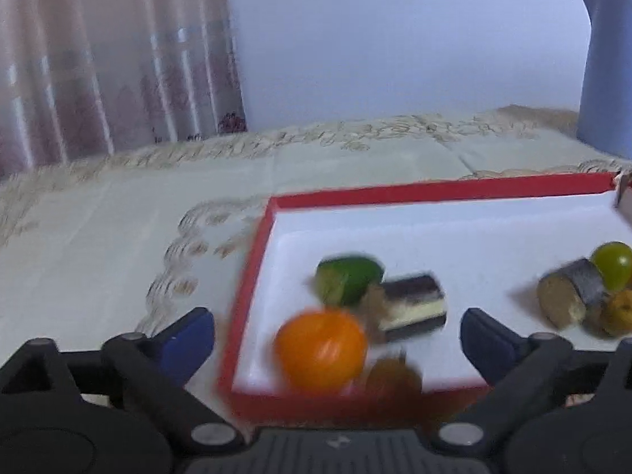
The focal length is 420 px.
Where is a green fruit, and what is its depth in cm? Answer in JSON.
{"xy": [342, 282], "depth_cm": 24.0}
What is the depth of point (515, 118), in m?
0.59
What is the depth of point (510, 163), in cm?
44.4
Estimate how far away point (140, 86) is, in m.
0.90
